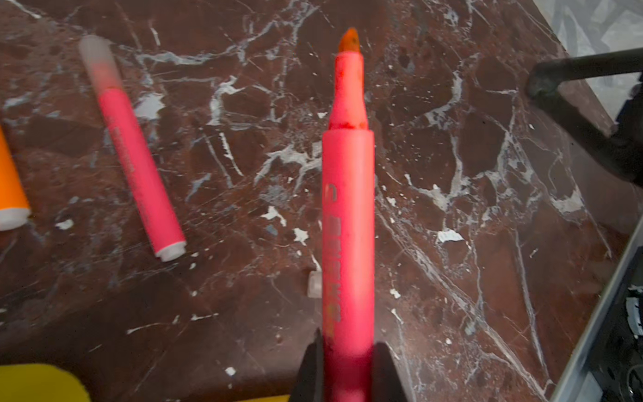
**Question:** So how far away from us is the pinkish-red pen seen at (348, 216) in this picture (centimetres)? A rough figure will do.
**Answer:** 8 cm

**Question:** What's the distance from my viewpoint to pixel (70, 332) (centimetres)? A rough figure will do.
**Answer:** 17 cm

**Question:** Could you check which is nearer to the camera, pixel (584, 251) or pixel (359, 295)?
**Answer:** pixel (359, 295)

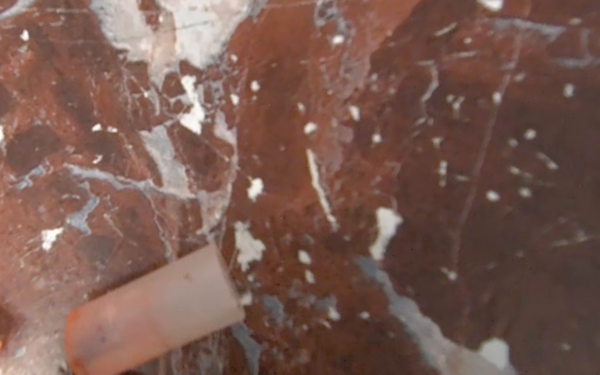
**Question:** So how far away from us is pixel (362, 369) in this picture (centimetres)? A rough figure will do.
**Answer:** 11 cm

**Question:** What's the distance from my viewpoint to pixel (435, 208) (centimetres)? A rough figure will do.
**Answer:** 11 cm

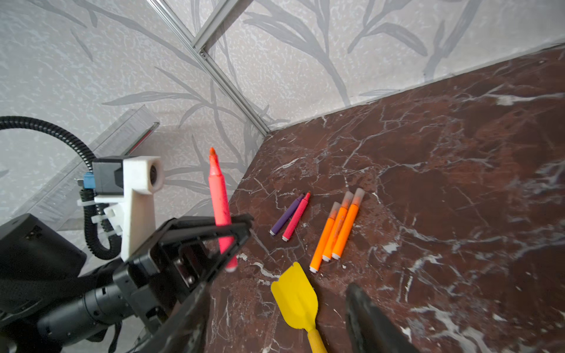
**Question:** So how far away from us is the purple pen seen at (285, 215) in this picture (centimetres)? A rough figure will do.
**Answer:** 48 cm

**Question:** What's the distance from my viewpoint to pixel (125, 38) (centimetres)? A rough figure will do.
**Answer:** 58 cm

